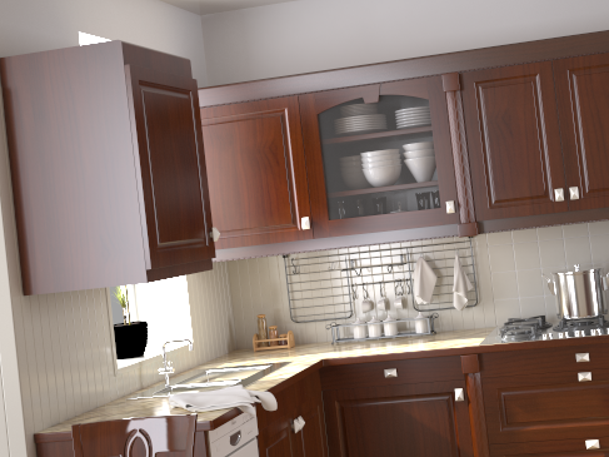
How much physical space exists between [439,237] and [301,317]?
0.97m

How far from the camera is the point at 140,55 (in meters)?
3.69

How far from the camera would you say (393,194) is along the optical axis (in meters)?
4.71

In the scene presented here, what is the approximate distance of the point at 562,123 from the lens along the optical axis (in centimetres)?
448

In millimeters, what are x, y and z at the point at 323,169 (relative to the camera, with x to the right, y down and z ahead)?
(83, -255, 4794)

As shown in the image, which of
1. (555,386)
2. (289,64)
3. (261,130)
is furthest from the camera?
(289,64)

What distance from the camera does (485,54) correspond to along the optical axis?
4579mm

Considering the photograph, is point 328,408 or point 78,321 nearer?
point 78,321

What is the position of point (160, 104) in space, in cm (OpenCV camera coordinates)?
(-48, -42, 376)

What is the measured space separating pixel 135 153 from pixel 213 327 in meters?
1.76

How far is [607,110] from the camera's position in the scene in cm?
442

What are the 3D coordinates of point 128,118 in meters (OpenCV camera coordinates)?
(-0.56, -0.35, 3.57)

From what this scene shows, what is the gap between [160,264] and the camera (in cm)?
364

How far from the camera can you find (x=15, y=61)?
368 centimetres

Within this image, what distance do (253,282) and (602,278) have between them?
170 cm

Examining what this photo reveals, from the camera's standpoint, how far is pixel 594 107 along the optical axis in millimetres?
4434

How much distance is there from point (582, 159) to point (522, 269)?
0.73 meters

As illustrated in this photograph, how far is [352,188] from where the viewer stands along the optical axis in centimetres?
476

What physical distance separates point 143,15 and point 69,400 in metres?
1.75

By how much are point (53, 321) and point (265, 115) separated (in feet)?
4.77

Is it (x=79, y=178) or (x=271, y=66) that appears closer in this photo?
(x=79, y=178)

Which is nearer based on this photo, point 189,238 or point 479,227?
point 189,238

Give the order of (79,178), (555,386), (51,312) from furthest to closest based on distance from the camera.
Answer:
(555,386), (51,312), (79,178)
